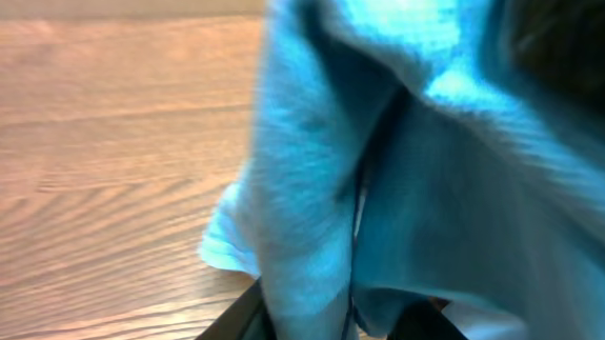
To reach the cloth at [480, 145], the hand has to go right.
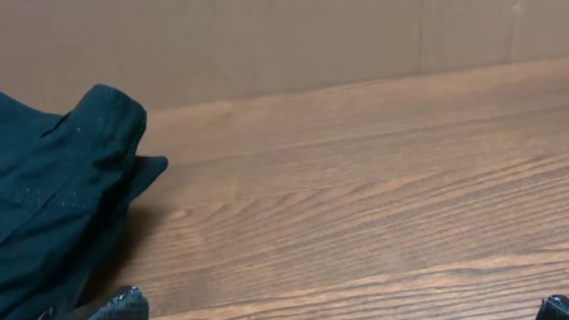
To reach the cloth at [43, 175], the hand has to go left.
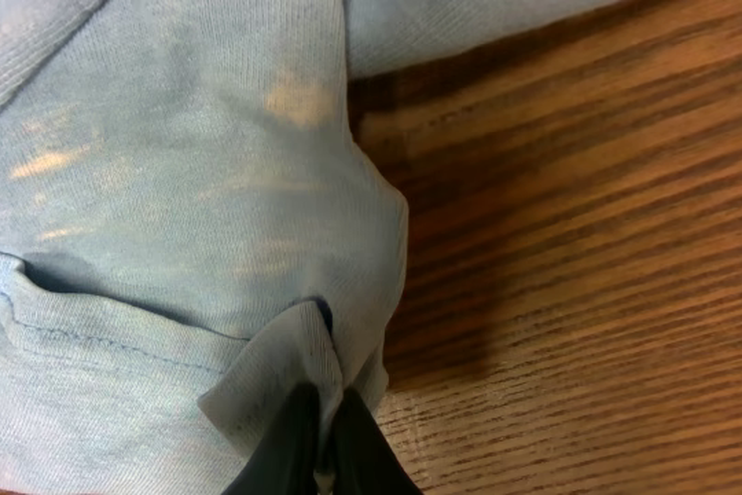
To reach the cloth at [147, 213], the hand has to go left.
